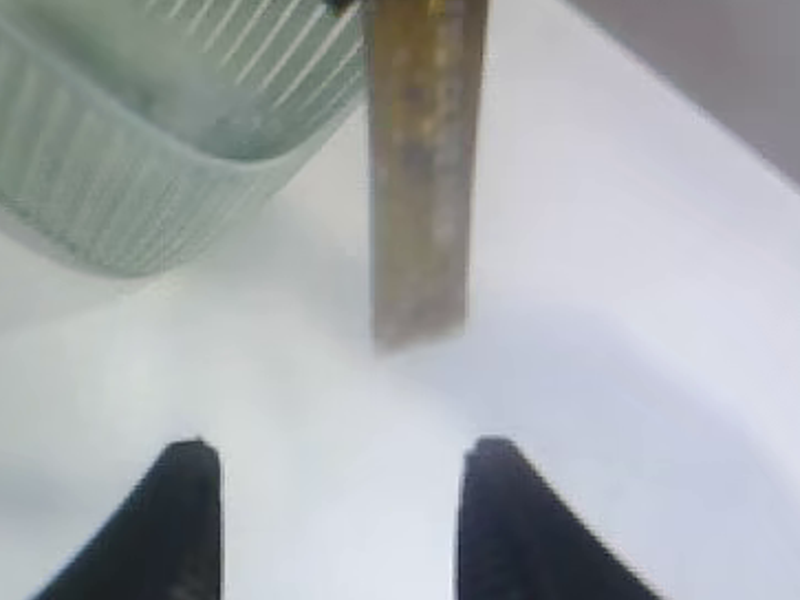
* **viewer distance to the basket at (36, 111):** 35.0 cm.
* **the basket side-to-side offset from the gripper axis:** Left 9.6 cm.
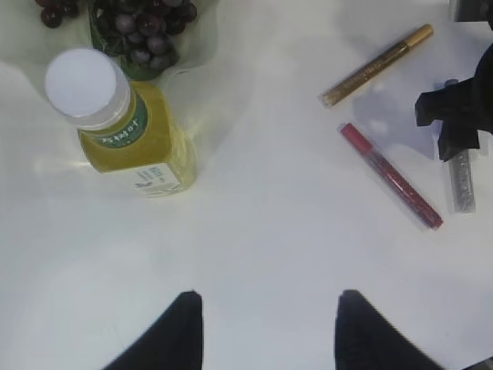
* **viewer distance to the gold glue:** 43.9 cm.
* **the gold glue side-to-side offset from the gripper axis:** Right 10.7 cm.
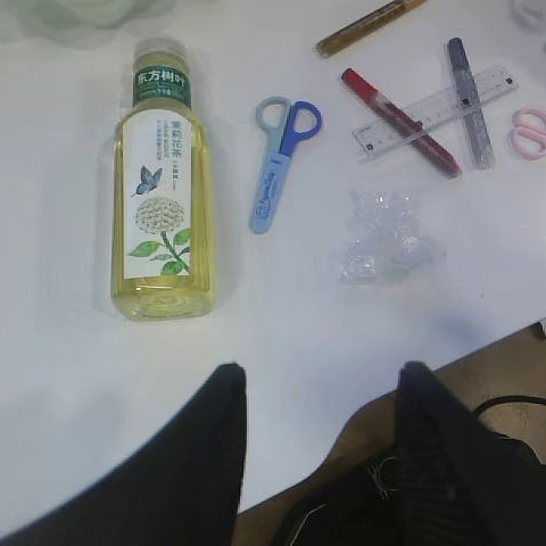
* **viewer distance to the blue scissors:** 43.5 cm.
* **the blue scissors side-to-side offset from the gripper axis:** Left 3.1 cm.
